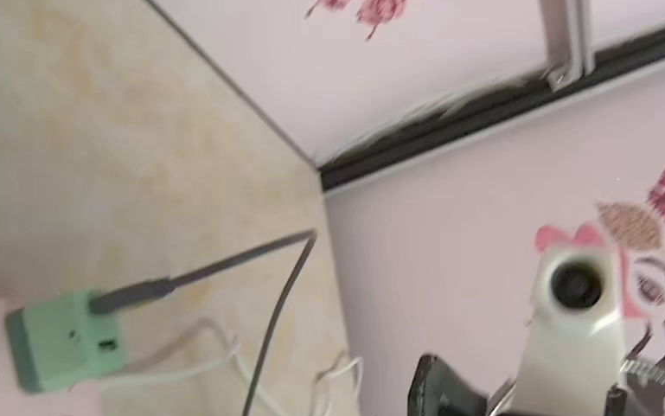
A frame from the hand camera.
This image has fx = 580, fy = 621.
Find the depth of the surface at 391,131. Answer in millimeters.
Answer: About 946 millimeters from the camera.
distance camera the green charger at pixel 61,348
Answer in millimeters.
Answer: That's 295 millimeters.
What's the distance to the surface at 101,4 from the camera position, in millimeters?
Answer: Approximately 540 millimeters.
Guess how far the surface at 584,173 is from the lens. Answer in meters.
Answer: Maybe 0.812 meters.
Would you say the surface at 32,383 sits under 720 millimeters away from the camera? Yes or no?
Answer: Yes.
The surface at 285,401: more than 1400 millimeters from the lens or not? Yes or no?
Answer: No.
